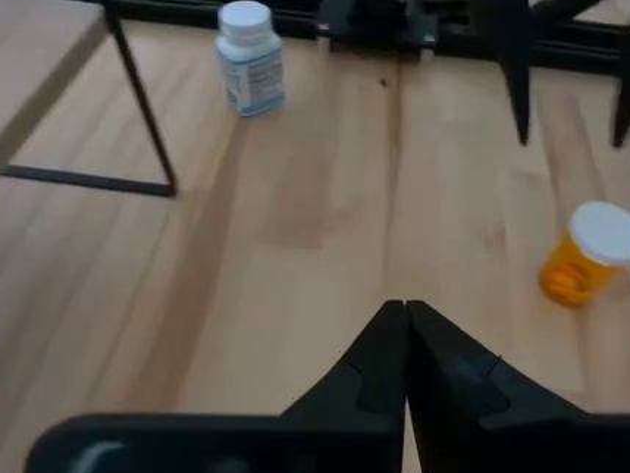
### If this photo were placed immediately to the left of another photo, would the orange bottle at pixel (604, 238) be closer to the join than to this photo's outer edge?
A. no
B. yes
B.

### Someone told to hand over the right one of the orange bottle at pixel (604, 238) and the white blue-labelled bottle at pixel (248, 40), as seen in this photo, gives the orange bottle at pixel (604, 238). Was that wrong?
A. yes
B. no
B.

### If y coordinates were measured upward from the bottom edge of the photo, which of the white blue-labelled bottle at pixel (248, 40) or the orange bottle at pixel (604, 238) would have the larger y?
A. the white blue-labelled bottle
B. the orange bottle
A.

